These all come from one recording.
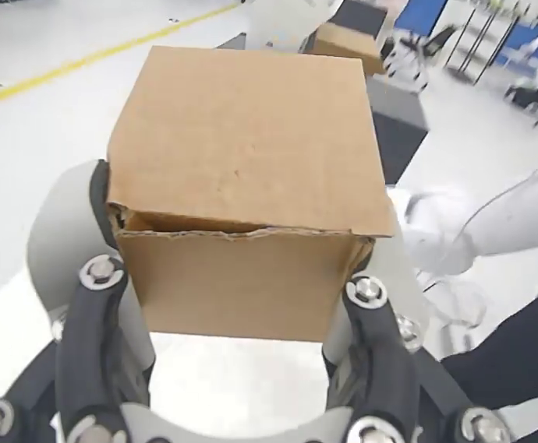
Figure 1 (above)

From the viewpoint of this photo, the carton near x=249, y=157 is 0.1 metres away.
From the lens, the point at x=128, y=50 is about 3.3 metres away.
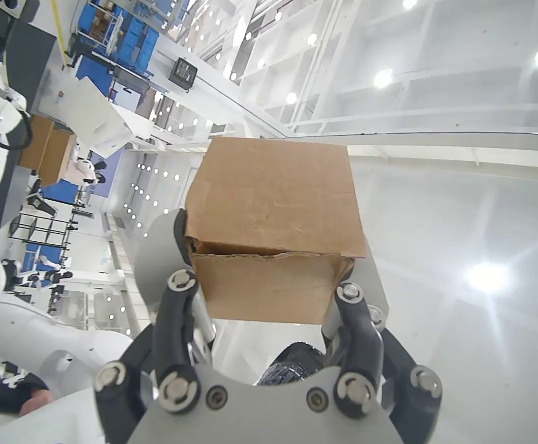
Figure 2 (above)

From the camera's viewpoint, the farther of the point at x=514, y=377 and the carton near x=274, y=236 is the point at x=514, y=377.
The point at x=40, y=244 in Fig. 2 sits 5.2 metres from the camera.
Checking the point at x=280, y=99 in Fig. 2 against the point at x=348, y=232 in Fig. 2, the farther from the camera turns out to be the point at x=280, y=99 in Fig. 2.
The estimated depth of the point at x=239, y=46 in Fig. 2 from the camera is 7.7 metres.
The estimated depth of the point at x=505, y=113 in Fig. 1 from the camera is 5.3 metres.
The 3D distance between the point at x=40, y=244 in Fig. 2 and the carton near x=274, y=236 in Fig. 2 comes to 7.4 metres.
